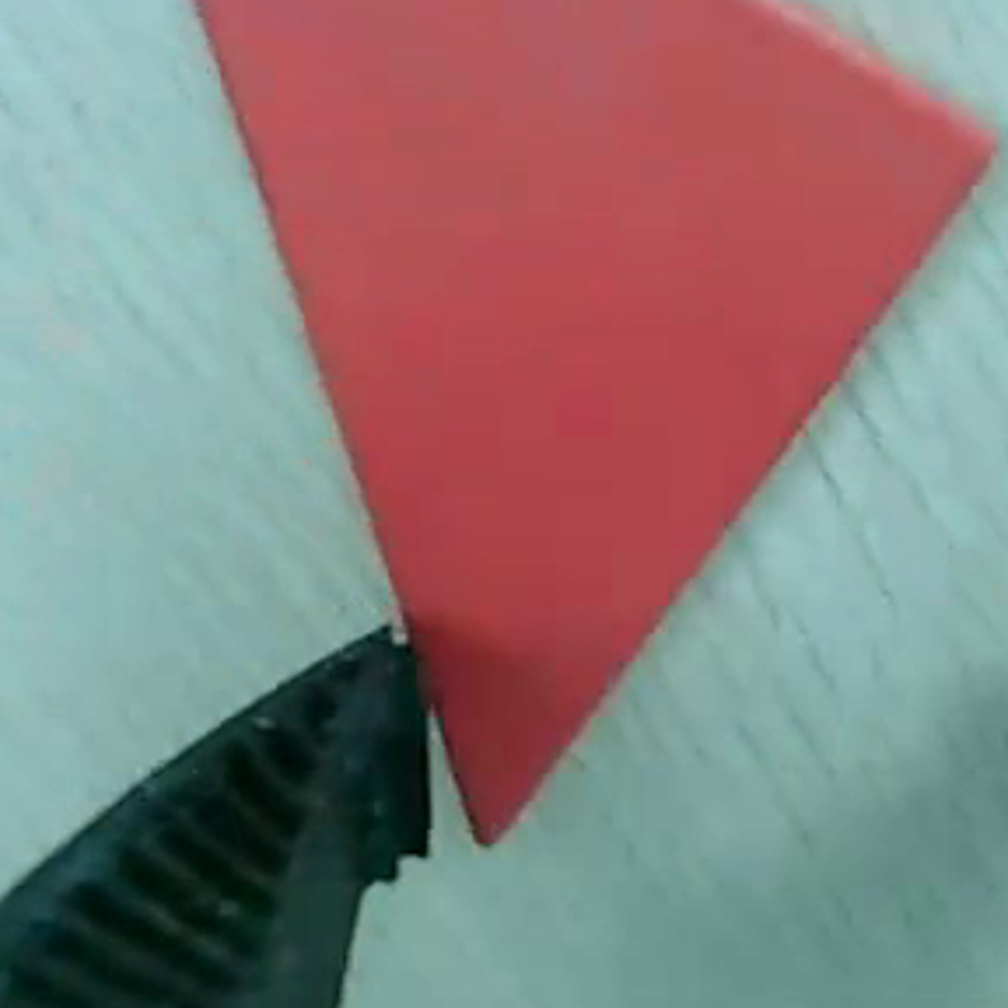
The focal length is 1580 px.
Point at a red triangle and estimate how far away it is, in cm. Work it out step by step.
Location: (523, 320)
Edges: (282, 249), (859, 53)
Size in pixels = √((859 − 282)² + (249 − 53)²) = 609 px
Actual size ≈ 4.3 cm
Depth = focal length × actual size / size in pixels = 1580 × 4.3 / 609 = 11.2 cm
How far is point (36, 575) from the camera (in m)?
0.132
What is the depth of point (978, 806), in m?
0.139
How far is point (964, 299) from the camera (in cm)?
12.1
